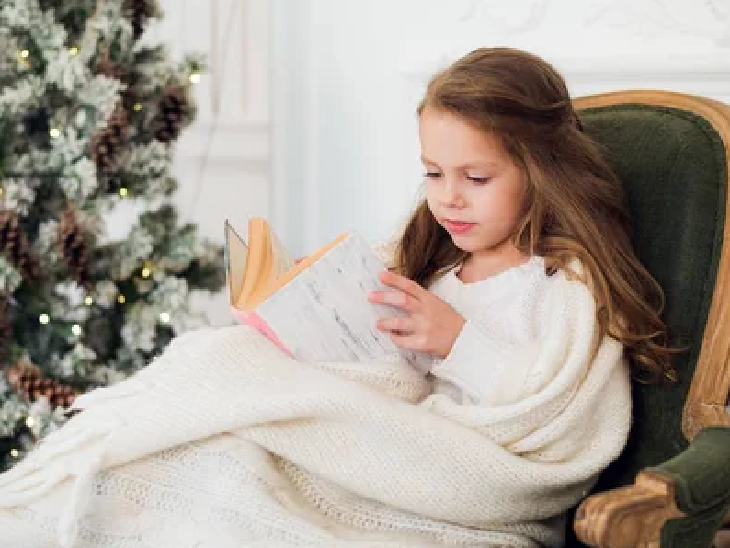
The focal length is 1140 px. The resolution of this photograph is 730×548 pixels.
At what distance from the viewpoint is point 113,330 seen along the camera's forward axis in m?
2.34

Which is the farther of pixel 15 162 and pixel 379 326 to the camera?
pixel 15 162

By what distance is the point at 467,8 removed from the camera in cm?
238

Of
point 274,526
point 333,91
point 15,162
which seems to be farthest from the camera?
point 333,91

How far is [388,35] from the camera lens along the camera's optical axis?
102 inches

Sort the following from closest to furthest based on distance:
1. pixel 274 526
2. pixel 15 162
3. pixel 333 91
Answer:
pixel 274 526, pixel 15 162, pixel 333 91

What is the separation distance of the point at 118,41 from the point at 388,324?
1002mm

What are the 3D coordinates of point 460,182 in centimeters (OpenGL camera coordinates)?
(13, 13, -159)

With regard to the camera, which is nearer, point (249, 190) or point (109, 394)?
point (109, 394)

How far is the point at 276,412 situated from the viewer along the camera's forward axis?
1.39 metres

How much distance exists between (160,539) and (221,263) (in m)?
1.07

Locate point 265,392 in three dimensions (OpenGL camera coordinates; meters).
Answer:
(-0.12, -0.15, -1.42)

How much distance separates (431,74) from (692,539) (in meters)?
1.46

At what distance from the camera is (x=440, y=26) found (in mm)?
2447

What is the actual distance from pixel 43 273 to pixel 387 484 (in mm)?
1074

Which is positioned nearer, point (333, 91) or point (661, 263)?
point (661, 263)

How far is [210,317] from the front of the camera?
3.22 m

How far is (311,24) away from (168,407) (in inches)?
62.7

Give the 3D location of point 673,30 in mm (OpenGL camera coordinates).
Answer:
(564, 445, -2084)

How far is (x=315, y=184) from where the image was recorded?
2.85m

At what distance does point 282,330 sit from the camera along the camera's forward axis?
59.1 inches

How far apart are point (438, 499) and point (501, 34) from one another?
4.01 ft

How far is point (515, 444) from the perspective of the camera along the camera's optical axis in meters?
1.43
